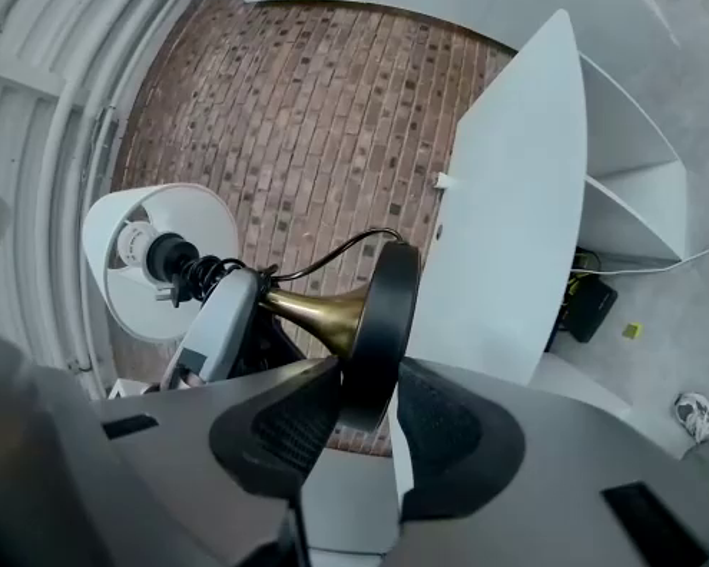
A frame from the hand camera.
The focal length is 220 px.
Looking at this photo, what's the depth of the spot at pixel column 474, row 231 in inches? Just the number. 18.9
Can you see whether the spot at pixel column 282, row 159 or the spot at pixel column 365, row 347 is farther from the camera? spot at pixel column 282, row 159
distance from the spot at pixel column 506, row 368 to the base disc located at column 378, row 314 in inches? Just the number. 12.6
